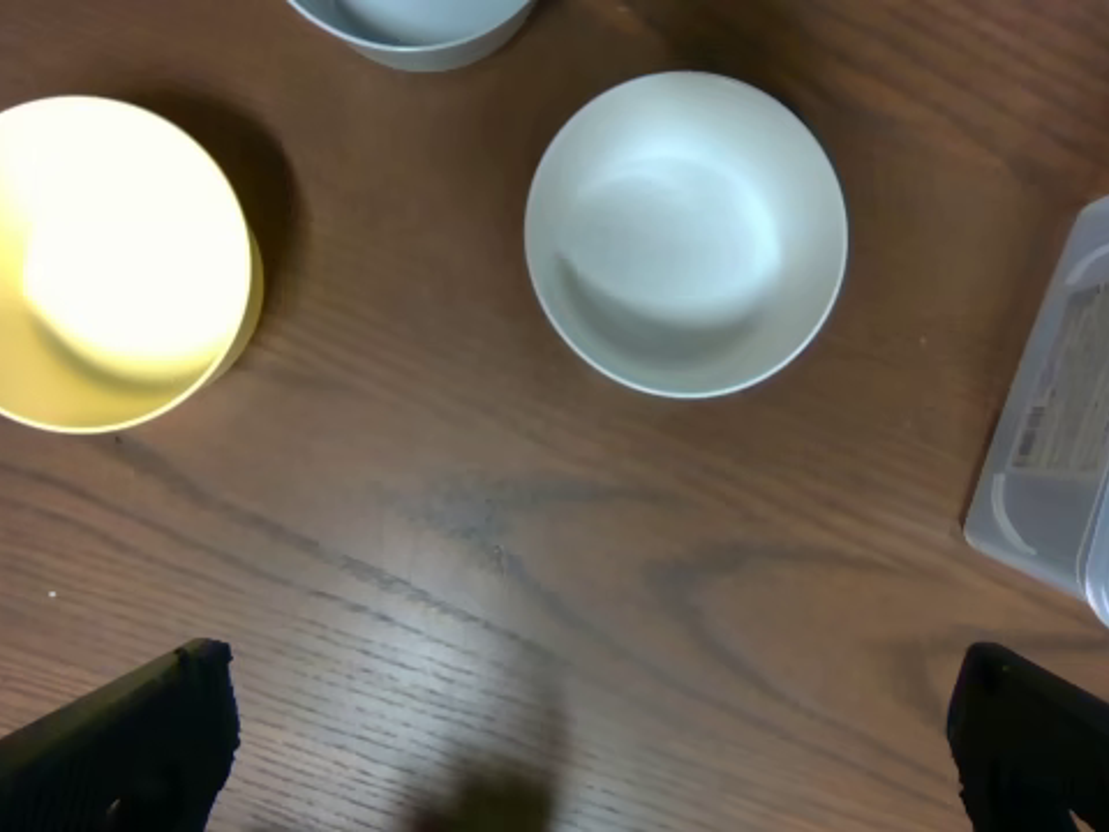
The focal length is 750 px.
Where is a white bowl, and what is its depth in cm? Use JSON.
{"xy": [687, 241], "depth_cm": 31.9}
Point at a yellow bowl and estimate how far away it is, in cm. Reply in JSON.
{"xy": [82, 257], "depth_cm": 30.4}
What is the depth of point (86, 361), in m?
0.304
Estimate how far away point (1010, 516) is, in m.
0.289
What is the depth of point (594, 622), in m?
0.321
